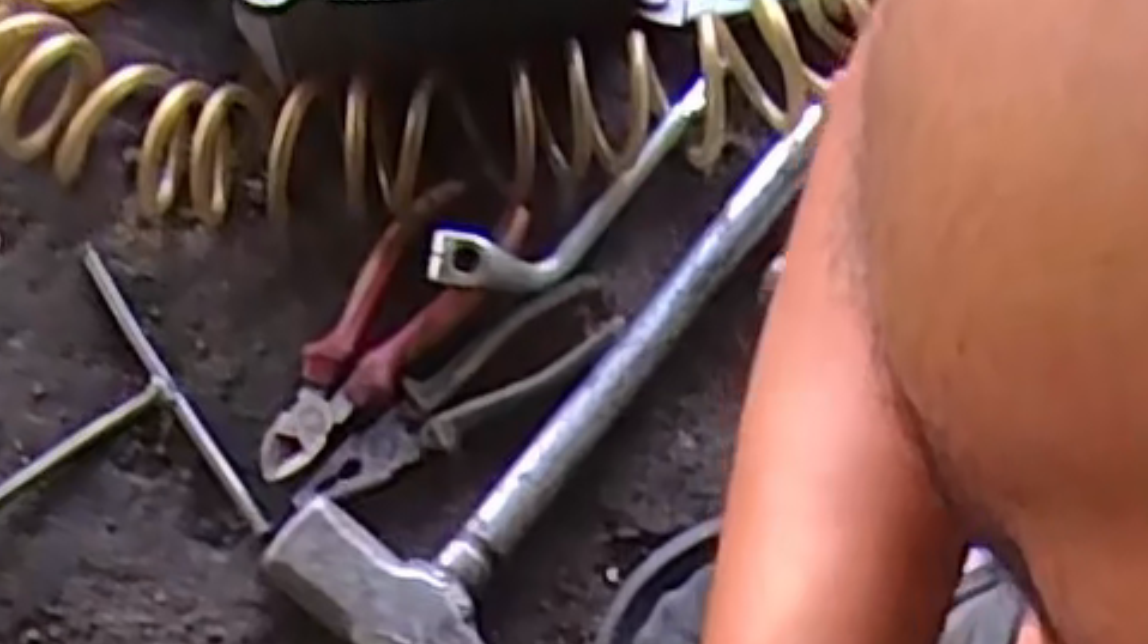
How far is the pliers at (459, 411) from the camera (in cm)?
68.6
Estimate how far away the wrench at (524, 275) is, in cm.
70.7
